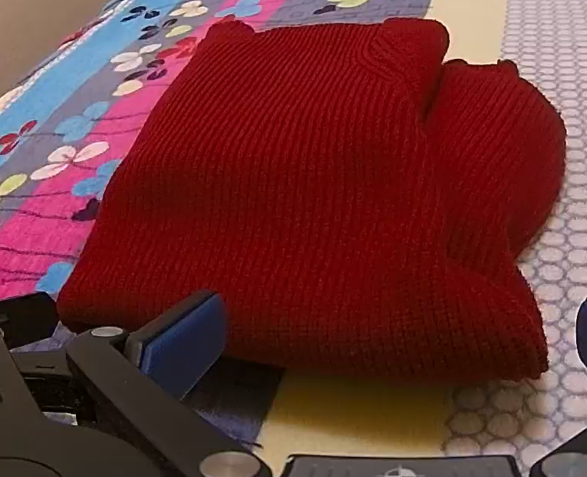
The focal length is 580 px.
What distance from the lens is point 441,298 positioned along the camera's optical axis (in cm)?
23.0

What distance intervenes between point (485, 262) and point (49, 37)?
6.201 ft

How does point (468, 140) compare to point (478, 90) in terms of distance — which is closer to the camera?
point (468, 140)

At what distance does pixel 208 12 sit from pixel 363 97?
0.550 m

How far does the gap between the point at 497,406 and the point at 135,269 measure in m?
0.196

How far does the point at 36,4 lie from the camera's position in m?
1.687

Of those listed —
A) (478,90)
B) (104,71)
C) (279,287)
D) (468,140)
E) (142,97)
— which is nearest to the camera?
(279,287)

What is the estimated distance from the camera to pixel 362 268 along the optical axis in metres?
0.254

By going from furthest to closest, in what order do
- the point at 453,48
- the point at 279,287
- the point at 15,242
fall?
the point at 453,48, the point at 15,242, the point at 279,287

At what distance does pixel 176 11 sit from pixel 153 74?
0.728 feet

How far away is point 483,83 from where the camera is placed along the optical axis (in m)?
0.361

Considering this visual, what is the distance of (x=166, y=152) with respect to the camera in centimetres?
33.1

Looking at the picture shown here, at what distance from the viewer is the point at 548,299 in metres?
0.294

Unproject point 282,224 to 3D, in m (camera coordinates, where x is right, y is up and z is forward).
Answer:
(-0.006, 0.007, 0.287)

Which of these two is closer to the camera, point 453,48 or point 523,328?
point 523,328

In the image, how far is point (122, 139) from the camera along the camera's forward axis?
55.6 centimetres

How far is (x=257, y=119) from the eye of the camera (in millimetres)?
330

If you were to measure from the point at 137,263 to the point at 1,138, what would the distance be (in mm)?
453

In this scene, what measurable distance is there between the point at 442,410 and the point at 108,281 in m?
0.185

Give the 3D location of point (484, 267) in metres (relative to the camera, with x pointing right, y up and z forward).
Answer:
(0.084, -0.014, 0.248)

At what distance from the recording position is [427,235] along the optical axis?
0.817 ft

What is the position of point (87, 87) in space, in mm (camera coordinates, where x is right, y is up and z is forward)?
(-264, 179, 682)

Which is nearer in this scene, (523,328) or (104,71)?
(523,328)
